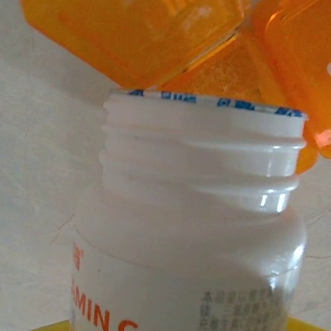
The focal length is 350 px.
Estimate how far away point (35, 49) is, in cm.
9.2
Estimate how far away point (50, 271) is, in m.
0.136
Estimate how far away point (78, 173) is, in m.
0.113
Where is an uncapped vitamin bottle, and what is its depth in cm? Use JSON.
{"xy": [191, 255], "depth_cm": 5.8}
